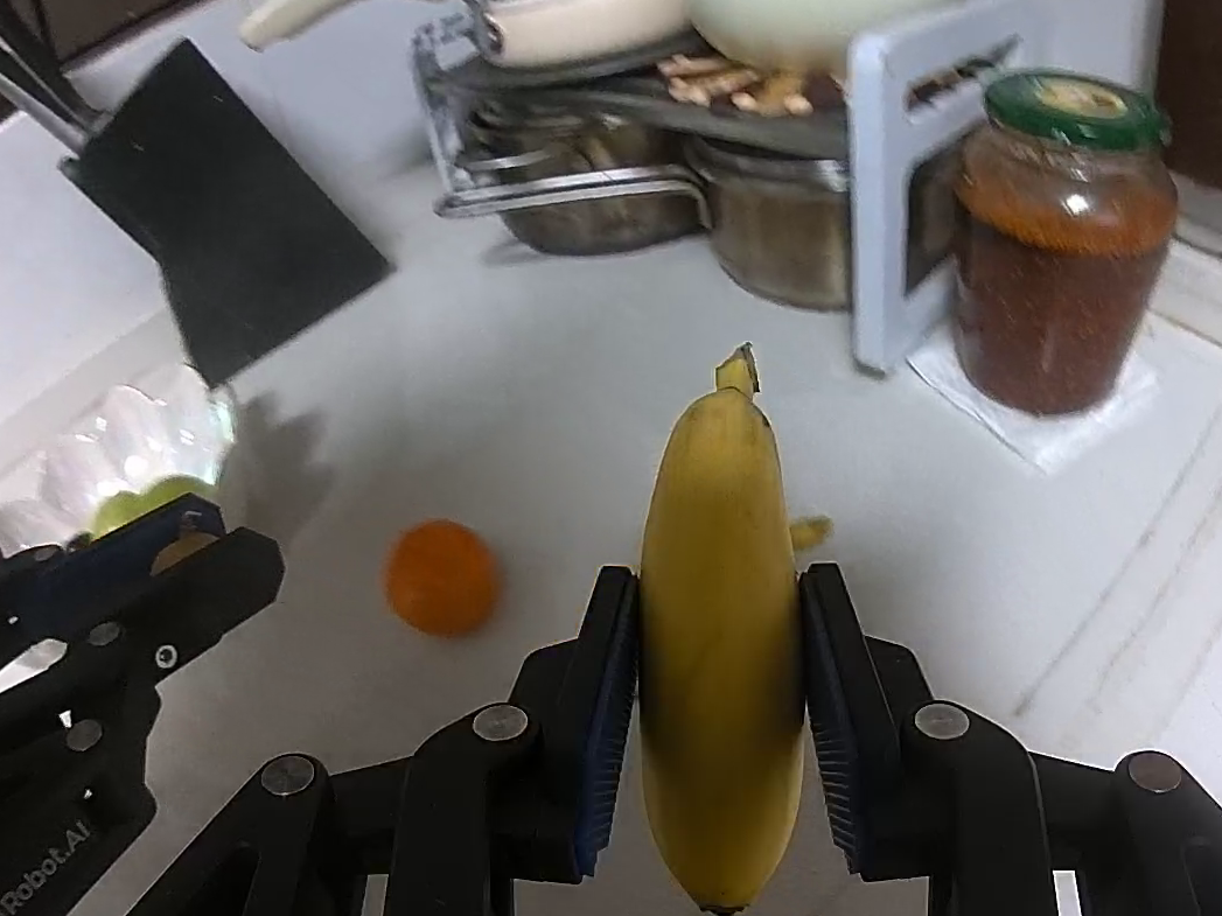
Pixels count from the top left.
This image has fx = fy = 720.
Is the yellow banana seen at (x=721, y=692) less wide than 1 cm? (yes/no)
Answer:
No.
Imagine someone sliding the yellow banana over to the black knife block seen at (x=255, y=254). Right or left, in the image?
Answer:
Left.
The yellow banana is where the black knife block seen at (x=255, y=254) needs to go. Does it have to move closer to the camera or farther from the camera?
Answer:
Closer.
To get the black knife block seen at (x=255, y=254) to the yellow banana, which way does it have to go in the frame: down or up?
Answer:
Down.
